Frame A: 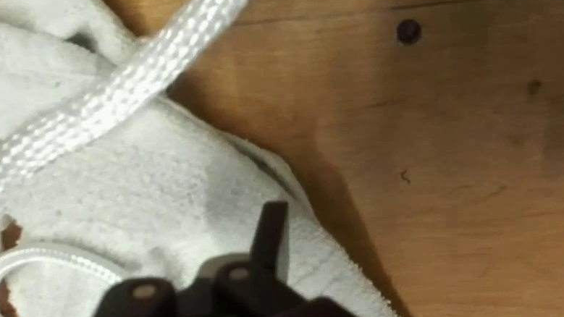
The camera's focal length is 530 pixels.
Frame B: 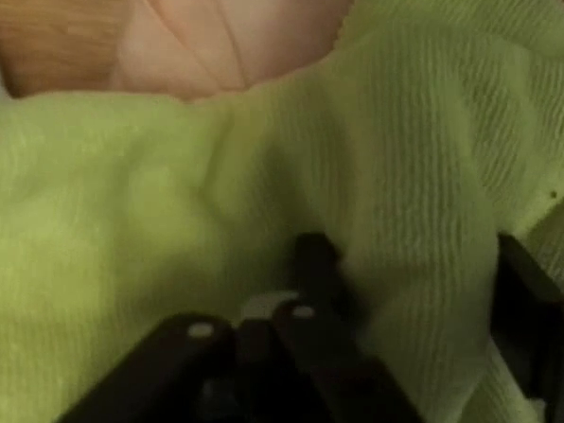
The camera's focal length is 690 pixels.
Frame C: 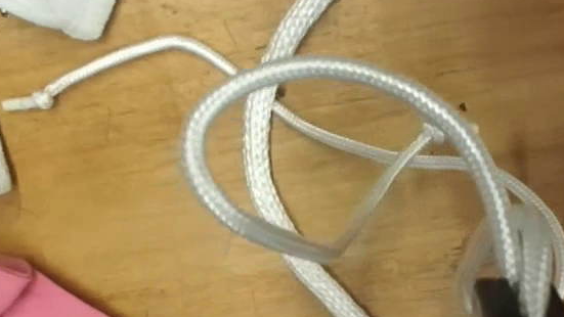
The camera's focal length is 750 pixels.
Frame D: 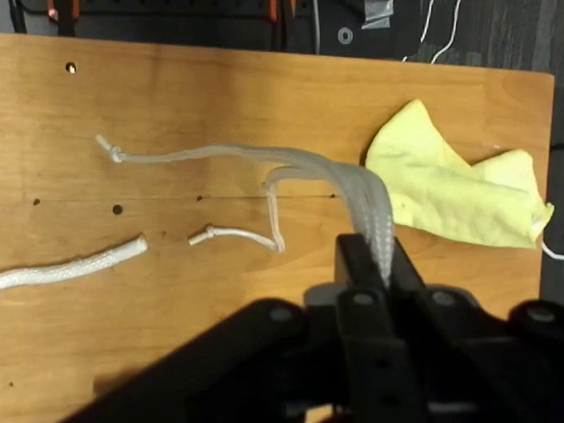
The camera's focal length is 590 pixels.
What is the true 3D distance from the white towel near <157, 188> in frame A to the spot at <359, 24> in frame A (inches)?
approx. 3.5 in

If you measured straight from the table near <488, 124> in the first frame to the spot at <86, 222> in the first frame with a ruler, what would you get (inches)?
approx. 5.8 in

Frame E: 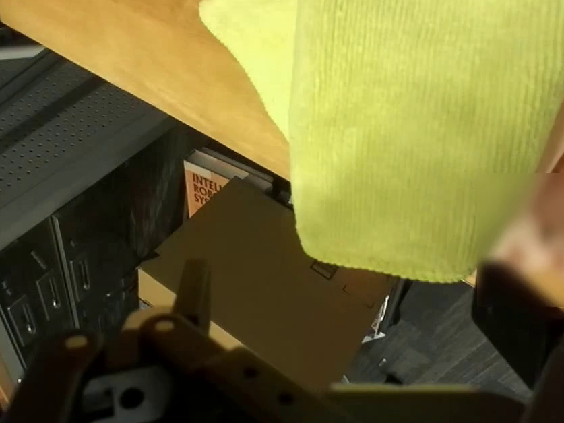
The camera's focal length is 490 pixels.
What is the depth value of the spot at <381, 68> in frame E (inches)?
approx. 6.1 in

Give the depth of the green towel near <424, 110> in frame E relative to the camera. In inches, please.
approx. 6.0 in

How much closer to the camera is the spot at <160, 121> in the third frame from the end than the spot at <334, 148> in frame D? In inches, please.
7.9 in

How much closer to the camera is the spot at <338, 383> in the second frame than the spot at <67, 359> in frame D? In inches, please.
17.2 in

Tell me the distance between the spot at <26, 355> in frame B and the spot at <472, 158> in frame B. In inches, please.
approx. 4.2 in

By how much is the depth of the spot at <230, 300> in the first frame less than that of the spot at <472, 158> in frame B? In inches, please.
1.4 in

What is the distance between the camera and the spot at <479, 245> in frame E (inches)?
approx. 6.2 in

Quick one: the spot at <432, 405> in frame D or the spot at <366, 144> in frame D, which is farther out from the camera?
the spot at <366, 144> in frame D

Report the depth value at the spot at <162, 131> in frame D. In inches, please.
approx. 21.3 in

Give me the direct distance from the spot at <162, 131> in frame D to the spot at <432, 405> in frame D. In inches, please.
approx. 18.5 in

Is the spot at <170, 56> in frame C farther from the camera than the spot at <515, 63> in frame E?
yes

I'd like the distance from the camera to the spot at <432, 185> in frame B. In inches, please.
approx. 5.5 in

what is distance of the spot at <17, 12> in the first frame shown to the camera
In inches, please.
approx. 7.4 in

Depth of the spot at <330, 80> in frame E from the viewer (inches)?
approx. 6.4 in

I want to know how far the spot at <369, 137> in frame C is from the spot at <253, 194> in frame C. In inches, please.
approx. 2.6 in

